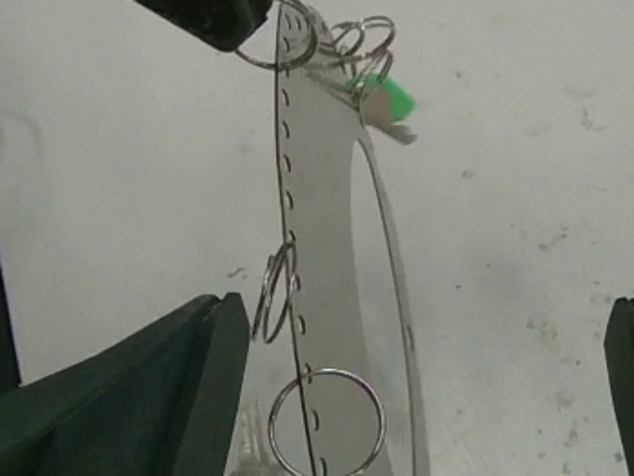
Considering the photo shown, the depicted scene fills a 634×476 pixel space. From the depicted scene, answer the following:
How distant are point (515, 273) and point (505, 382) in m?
0.06

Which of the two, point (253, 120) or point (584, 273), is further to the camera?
point (253, 120)

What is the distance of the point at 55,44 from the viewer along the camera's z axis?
1.765 feet

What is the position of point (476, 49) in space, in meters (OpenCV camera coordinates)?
(0.098, -0.114, 0.469)

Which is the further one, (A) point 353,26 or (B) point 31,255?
(A) point 353,26

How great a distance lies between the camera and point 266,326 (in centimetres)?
38.2

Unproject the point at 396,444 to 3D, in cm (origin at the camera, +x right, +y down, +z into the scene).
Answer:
(3.5, 8.8, 33.7)

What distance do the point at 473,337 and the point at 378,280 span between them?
0.182 ft

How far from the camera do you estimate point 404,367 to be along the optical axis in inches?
14.03

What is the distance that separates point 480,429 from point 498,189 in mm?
132

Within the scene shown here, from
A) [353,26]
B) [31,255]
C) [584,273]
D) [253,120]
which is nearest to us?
[584,273]

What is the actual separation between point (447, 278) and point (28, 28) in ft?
1.13

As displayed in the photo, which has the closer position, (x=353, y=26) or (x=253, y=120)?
(x=253, y=120)

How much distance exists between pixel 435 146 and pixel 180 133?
0.15m

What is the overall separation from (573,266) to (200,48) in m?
0.28

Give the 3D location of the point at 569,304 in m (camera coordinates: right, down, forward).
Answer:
(0.119, 0.031, 0.359)

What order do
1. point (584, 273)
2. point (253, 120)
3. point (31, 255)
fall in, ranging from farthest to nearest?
point (253, 120) → point (31, 255) → point (584, 273)

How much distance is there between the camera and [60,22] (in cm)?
55.1

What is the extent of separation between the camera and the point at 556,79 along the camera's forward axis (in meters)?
0.44

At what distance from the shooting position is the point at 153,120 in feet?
1.57

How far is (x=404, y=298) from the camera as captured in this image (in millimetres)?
378

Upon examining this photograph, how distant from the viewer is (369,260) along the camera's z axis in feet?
1.29

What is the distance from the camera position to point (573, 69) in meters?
0.45
